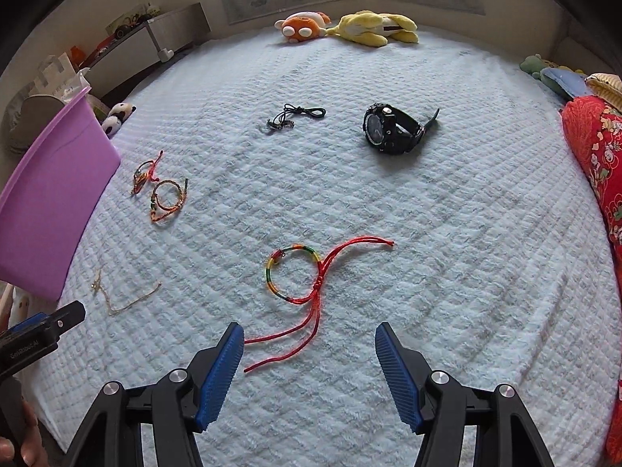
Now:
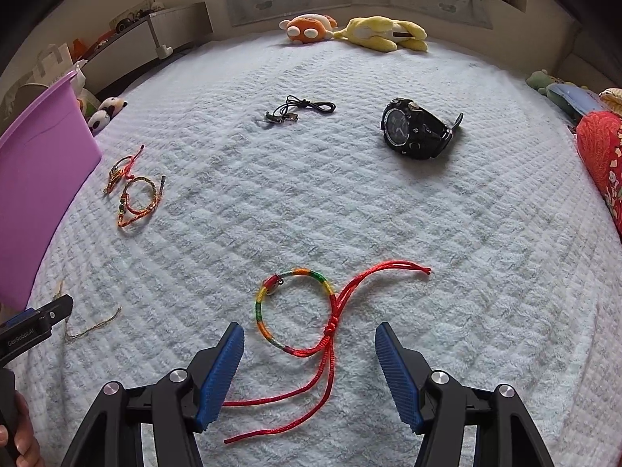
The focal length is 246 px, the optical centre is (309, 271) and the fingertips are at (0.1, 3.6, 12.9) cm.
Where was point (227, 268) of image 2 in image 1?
[245, 247]
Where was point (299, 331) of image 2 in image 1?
[296, 288]
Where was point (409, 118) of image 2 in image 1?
[382, 122]
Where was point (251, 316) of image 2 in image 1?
[263, 279]
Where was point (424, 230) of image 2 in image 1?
[392, 213]
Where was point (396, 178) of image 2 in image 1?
[372, 173]
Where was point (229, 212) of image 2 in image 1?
[244, 206]
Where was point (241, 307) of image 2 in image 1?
[256, 274]
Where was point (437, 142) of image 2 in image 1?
[408, 139]
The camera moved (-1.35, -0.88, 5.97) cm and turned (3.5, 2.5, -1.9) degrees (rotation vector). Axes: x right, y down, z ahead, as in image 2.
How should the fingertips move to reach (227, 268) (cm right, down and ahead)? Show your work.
Match in image 1: (245, 247)
Lens distortion: small
Without the rotation = (245, 247) rotated by (-3.5, -2.5, 1.9) degrees = (234, 260)
Disparity in y = 260 - 268 = -8 px, too small to triangulate
Depth by eye ≈ 15.4 cm
Right of the camera ≈ -5.3 cm
Down from the camera ≈ -0.2 cm
Offset = (right, down, depth) - fingertips = (-5.3, -0.2, 15.4) - (0.1, 3.6, 12.9) = (-5.4, -3.8, 2.5) cm
Between the fingers? no
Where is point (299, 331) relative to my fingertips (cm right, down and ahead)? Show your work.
Match in image 1: (296, 288)
Lens distortion: too large to triangulate
Depth by eye ≈ 13.3 cm
Right of the camera = (x - centre x) · depth / focal length = (299 - 309) · 13.3 / 246 = -0.5 cm
Down from the camera = (y - centre y) · depth / focal length = (331 - 271) · 13.3 / 246 = 3.2 cm
Offset = (right, down, depth) - fingertips = (-0.5, 3.2, 13.3) - (0.1, 3.6, 12.9) = (-0.6, -0.4, 0.4) cm
Between the fingers? yes
